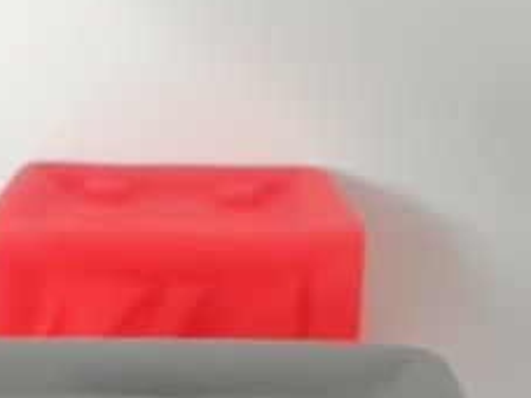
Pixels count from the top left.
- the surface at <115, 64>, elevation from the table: 0 cm.
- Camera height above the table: 21 cm.
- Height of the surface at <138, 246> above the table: 5 cm.
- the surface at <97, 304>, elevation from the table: 5 cm.
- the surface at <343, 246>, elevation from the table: 5 cm.
